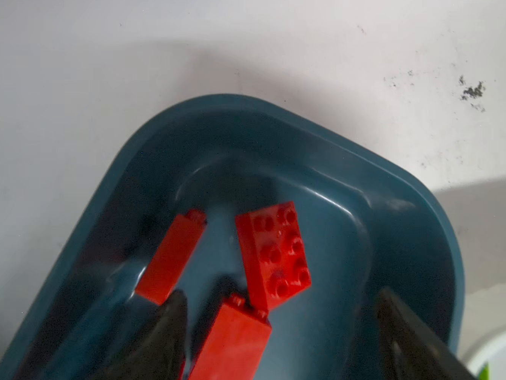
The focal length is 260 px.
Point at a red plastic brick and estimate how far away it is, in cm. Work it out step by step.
Position in the image: (268, 230)
Endpoints: (243, 264), (303, 251)
Apparent size = √((303 − 243)² + (264 − 251)²) = 61 px
Actual size ≈ 3.6 cm
Distance from the camera = focal length × actual size ÷ apparent size = 260 × 3.6 ÷ 61 = 15.3 cm
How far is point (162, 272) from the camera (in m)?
0.124
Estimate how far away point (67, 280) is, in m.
0.090
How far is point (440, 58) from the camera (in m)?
0.226
